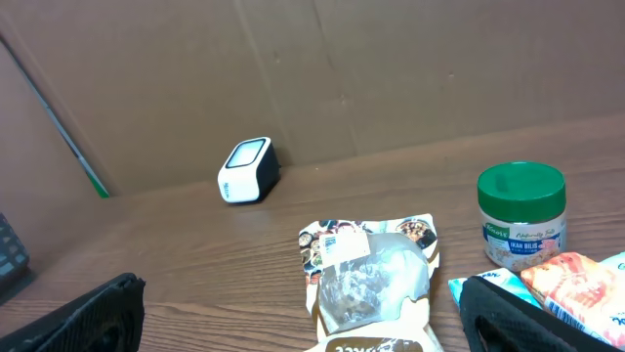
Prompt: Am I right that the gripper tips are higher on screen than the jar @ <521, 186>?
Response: No.

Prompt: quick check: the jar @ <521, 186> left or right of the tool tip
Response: Right.

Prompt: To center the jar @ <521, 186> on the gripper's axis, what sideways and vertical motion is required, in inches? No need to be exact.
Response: 7 in to the right, 2 in down.

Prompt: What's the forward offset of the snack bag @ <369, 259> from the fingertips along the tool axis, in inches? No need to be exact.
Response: 6 in.

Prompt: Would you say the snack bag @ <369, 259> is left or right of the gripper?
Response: Right.

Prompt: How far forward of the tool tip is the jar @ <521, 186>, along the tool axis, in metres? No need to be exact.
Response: 0.17 m.

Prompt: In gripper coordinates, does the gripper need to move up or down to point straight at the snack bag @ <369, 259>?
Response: Down.

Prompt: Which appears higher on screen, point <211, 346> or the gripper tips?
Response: The gripper tips.

